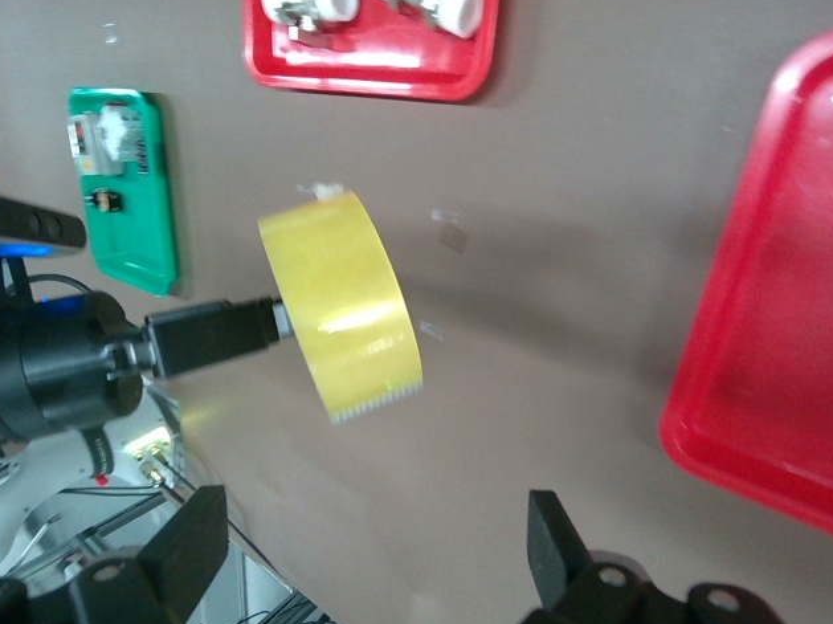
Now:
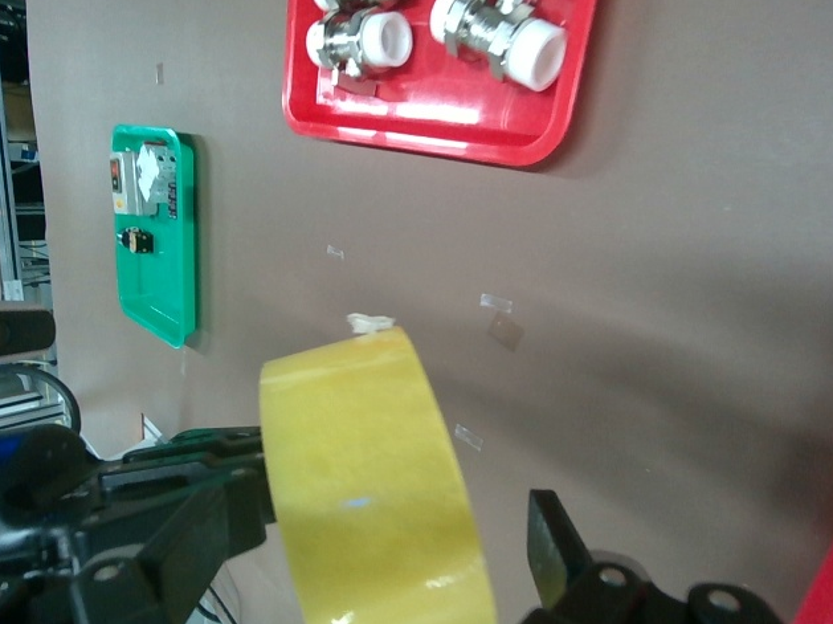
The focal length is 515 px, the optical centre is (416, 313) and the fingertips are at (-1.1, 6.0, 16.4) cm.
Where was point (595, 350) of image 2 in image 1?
[523, 243]
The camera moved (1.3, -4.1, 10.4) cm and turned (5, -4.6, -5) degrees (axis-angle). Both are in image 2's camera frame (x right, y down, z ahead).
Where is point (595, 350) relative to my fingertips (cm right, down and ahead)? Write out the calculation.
Same point in image 1: (523, 243)
Lens distortion: small
With the camera's turn undone = (523, 243) rotated by (-5, 4.6, 5) degrees = (570, 299)
Shift in y = 299 - 350 = -51 px
Pixels from centre = 299 - 313 = -14 px
Depth = (focal length * move down - pixels from centre * move ahead) / shift = (515 * (-4.1) - (-14) * 10.4) / (-51) = (-2111.5 - (-145.6)) / (-51) = -1965.9 / (-51) = 38.5 cm
Right of the camera = (x - centre x) * depth / focal length = (595 - 416) * 38.5 / 515 = 13.4 cm
Down from the camera = (y - centre y) * depth / focal length = (350 - 313) * 38.5 / 515 = 2.8 cm
From the fingertips = (right, down, depth) - fingertips = (13.4, 2.8, 38.5) - (-1.1, 6.0, 16.4) = (14.5, -3.2, 22.1) cm
Would closing now pinch that exact spot? no
